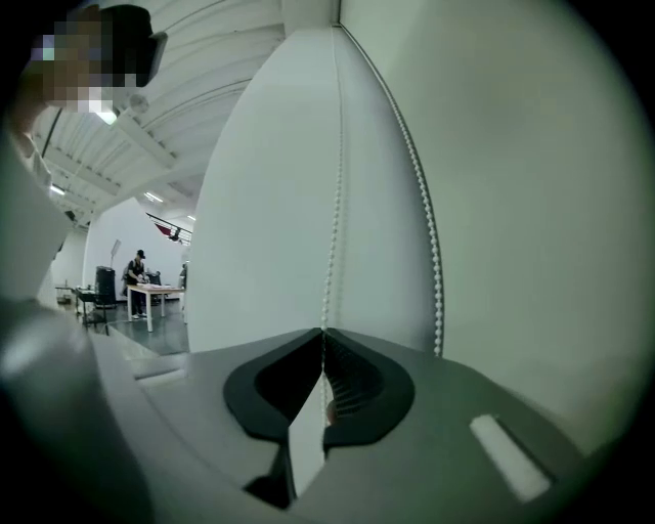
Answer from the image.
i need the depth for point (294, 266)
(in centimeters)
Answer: Roughly 12.3 centimeters.
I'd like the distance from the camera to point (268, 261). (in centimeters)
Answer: It's 12.5 centimeters away.
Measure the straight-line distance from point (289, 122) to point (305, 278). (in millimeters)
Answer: Roughly 175 millimeters in a straight line.
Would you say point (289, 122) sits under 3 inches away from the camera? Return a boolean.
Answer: false
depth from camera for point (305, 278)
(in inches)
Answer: Maybe 4.8 inches.
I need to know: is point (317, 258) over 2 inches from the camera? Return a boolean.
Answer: true
